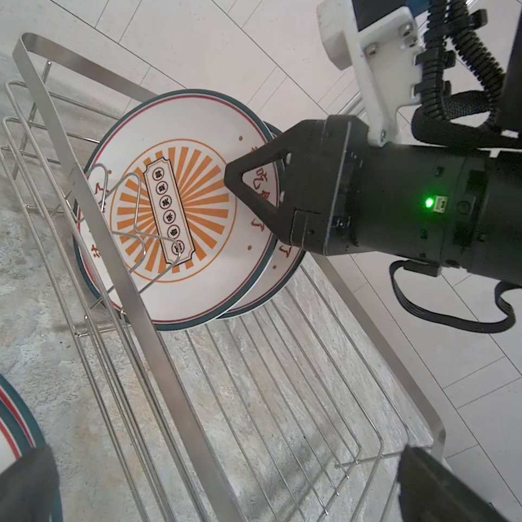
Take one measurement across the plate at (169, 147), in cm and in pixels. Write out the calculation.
True size ≈ 17.6 cm
Edge pixels: (152, 100), (242, 297)
Size in the image = √((242 − 152)² + (297 − 100)²) = 217 px
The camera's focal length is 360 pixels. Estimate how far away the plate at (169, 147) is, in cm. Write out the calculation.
Distance from the camera = focal length × true size ÷ size in the image = 360 × 17.6 ÷ 217 = 29.2 cm
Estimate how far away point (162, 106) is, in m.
0.304
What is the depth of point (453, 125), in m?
0.180
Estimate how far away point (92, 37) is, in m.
0.499
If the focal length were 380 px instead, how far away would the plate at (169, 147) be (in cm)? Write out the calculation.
Distance from the camera = focal length × true size ÷ size in the image = 380 × 17.6 ÷ 217 = 30.8 cm
